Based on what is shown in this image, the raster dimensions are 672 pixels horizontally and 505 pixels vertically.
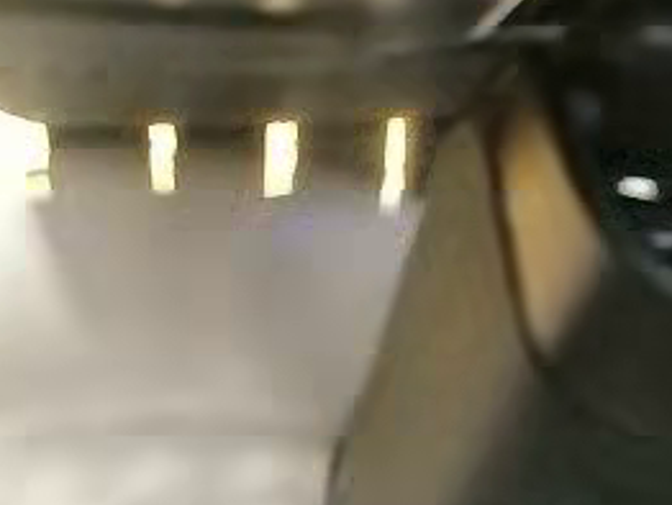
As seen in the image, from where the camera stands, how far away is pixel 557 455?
2.08 inches

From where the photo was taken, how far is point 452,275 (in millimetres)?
63

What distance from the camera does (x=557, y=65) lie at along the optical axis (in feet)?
0.183

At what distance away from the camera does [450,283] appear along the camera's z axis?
0.209ft

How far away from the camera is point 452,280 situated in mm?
63

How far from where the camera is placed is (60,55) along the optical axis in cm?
6.7

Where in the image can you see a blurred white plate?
(93, 444)

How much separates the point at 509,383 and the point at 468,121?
23 millimetres

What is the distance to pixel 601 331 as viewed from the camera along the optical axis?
49mm

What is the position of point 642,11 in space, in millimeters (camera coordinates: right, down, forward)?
(21, -16, 56)

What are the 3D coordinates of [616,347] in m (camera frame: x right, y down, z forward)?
(0.018, 0.006, 0.049)

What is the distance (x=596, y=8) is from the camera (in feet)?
0.184
